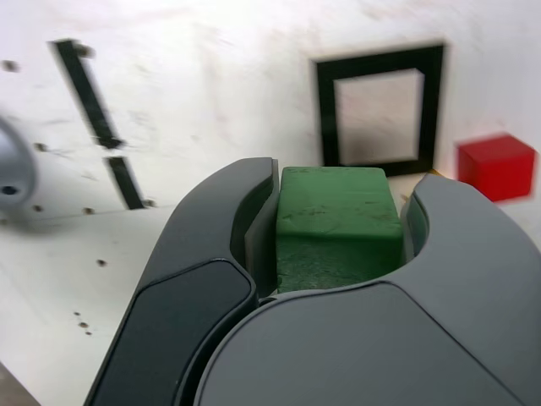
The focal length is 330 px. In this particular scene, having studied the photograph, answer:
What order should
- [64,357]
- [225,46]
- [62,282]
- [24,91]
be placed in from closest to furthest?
[225,46], [24,91], [62,282], [64,357]

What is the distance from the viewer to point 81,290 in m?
0.381

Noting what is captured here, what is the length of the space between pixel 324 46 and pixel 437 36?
0.079 meters

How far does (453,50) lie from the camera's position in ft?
0.765

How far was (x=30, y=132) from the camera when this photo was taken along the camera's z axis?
28.2 cm

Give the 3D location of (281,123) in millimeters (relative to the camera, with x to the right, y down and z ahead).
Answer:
(11, -65, 268)

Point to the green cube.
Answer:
(338,229)

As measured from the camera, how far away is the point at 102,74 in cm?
25.5

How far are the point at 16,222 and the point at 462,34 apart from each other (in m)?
0.429

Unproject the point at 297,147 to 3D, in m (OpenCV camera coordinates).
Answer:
(0.024, -0.047, 0.278)

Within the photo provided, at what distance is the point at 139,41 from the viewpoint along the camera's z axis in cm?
24.1

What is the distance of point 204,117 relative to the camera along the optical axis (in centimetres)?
26.8

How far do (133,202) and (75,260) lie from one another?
0.110 meters

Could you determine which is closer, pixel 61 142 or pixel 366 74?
pixel 366 74

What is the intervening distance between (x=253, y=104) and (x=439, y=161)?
6.42 inches

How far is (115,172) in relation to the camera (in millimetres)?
298

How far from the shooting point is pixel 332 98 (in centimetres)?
25.5
